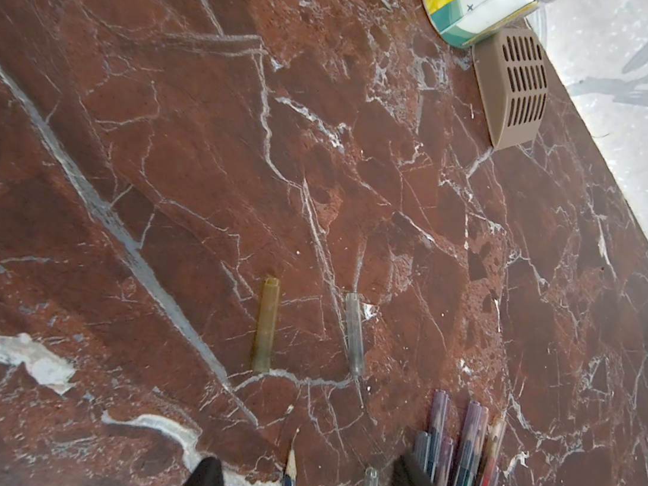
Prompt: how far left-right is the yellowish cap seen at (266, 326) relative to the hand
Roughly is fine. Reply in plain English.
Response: Estimate: 0.02 m left.

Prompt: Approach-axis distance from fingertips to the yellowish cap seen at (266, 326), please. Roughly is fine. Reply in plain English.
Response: Roughly 0.11 m ahead of the tips.

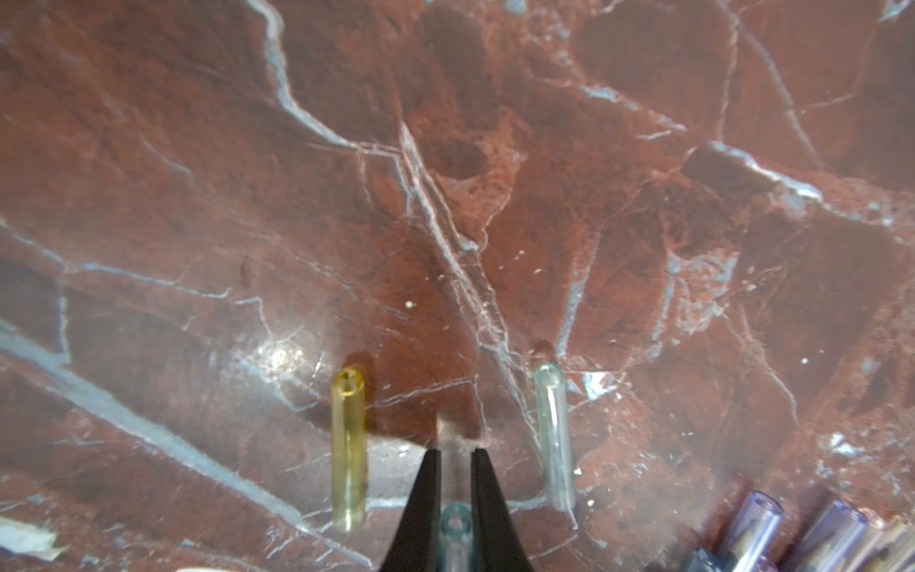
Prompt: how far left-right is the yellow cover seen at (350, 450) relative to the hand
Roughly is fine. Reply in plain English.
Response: Estimate: 0.03 m left.

